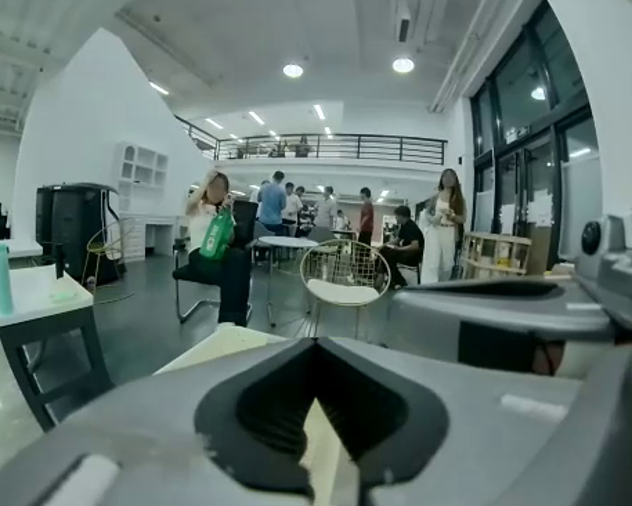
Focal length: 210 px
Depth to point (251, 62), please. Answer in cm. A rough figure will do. 428 centimeters from the camera.
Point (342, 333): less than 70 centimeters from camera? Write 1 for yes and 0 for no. 0
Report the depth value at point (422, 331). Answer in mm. Its depth is about 100 millimeters.
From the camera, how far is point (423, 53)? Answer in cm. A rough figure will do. Roughly 325 centimeters.
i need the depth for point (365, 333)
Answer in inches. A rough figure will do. About 64 inches.
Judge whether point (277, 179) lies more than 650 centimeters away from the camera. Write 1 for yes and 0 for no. 0
